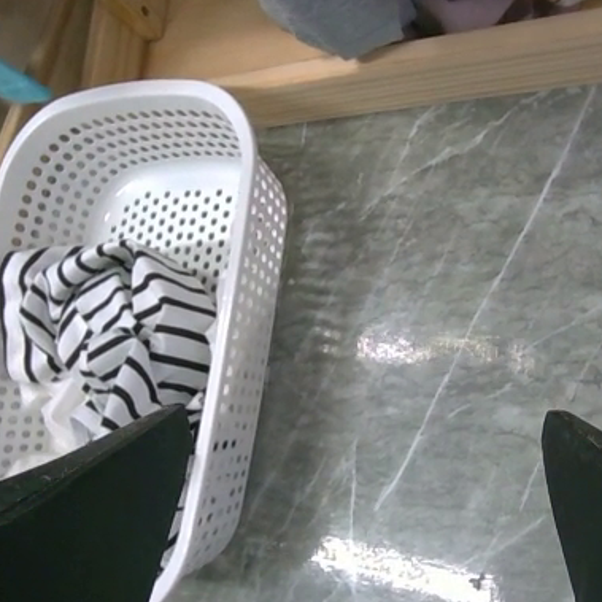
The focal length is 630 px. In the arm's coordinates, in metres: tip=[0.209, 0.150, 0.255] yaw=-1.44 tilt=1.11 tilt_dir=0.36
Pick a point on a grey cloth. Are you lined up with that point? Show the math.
Grey cloth: pixel (348, 13)
Going straight down, the gripper lands at: (548, 451)
Gap right in the picture ~ -0.084 m
Gap up in the picture ~ 0.246 m
Picture right, in the arm's axes = (cos(yaw), sin(yaw)) = (cos(-1.44), sin(-1.44)) = (0.130, -0.991)
Picture up, in the arm's axes = (-sin(yaw), cos(yaw)) = (0.991, 0.130)
Move = gap right * picture right + gap up * picture up = -0.084 * (0.130, -0.991) + 0.246 * (0.991, 0.130) = (0.233, 0.115) m
Goal = tip + move = (0.209, 0.150) + (0.233, 0.115) = (0.442, 0.265) m
Length of the move = sqrt(0.233**2 + 0.115**2) = 0.260 m
Lined up (within 0.02 m)? 0.260 >= 0.02, so no
